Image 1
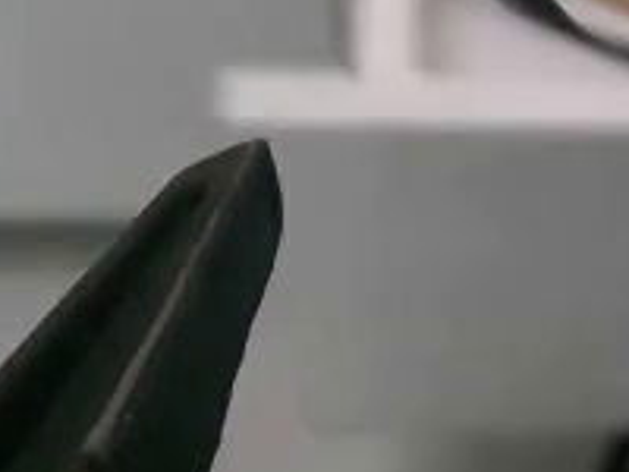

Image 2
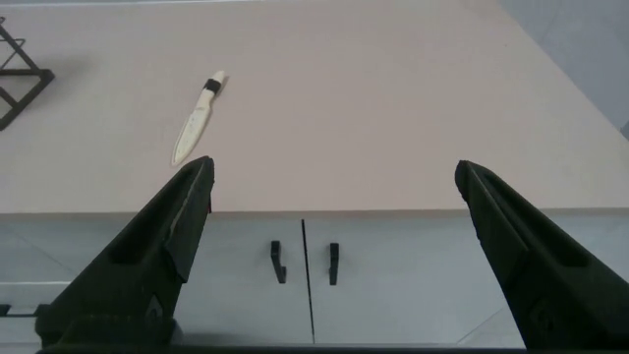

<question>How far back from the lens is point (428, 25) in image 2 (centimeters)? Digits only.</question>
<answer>63.8</answer>
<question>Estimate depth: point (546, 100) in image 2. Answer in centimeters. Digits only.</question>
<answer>48.4</answer>
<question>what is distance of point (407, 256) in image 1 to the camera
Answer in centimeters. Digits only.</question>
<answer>31.3</answer>
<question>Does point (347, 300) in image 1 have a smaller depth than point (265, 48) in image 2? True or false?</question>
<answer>true</answer>
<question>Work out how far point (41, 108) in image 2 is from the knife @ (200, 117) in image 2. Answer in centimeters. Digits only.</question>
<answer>25.2</answer>
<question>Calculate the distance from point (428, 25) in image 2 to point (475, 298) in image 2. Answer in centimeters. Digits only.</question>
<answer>52.4</answer>
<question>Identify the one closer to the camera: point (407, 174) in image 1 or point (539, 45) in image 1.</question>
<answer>point (407, 174) in image 1</answer>
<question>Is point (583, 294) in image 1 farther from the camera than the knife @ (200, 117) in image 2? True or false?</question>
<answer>false</answer>
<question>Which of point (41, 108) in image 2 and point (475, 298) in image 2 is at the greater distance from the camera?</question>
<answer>point (475, 298) in image 2</answer>
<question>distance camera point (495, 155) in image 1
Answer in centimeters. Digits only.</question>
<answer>26.6</answer>
